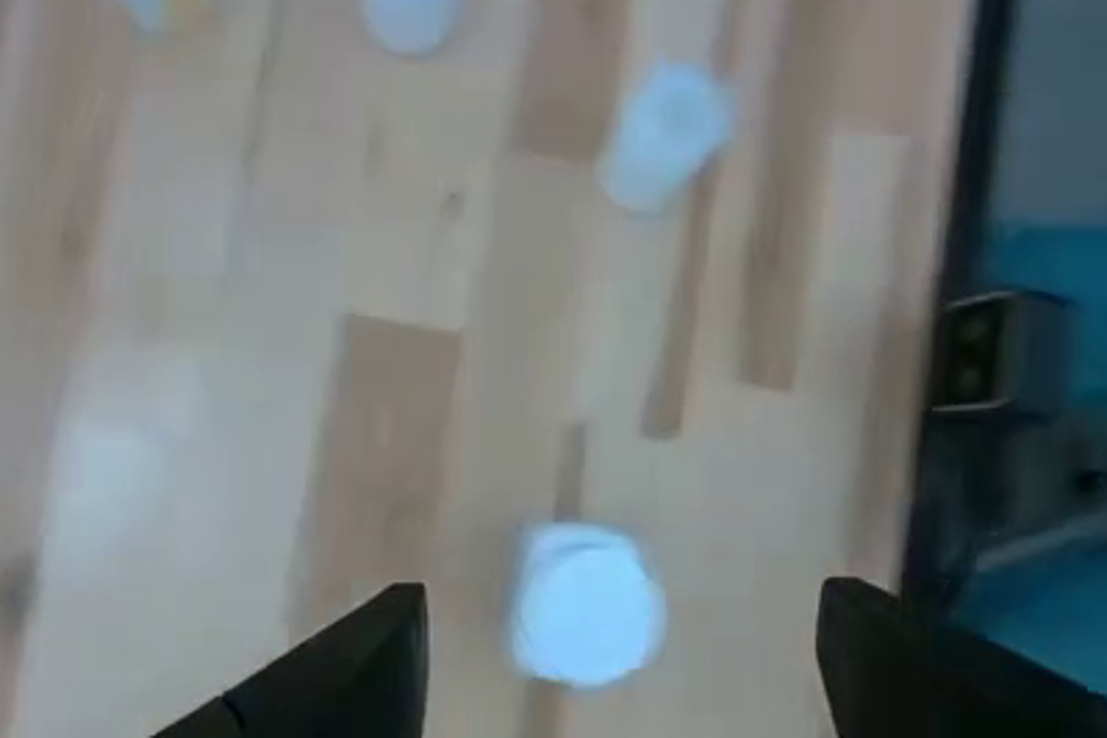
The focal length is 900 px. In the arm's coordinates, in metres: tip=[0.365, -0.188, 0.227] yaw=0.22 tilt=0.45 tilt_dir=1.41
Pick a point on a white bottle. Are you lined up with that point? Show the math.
White bottle: at (417, 9)
Spot straight below the gripper: (464, 557)
Error right in the picture ~ -0.020 m
Error up in the picture ~ 0.189 m
Picture right, in the arm's axes = (cos(yaw), sin(yaw)) = (cos(0.22), sin(0.22)) = (0.976, 0.218)
Picture up, in the arm's axes = (-sin(yaw), cos(yaw)) = (-0.218, 0.976)
Move = error right * picture right + error up * picture up = -0.020 * (0.976, 0.218) + 0.189 * (-0.218, 0.976) = (-0.061, 0.180) m
Target = tip + move = (0.365, -0.188) + (-0.061, 0.180) = (0.304, -0.008) m
Distance to move = sqrt((-0.061)**2 + 0.180**2) = 0.190 m
Lined up (within 0.02 m)? 0.190 >= 0.02, so no
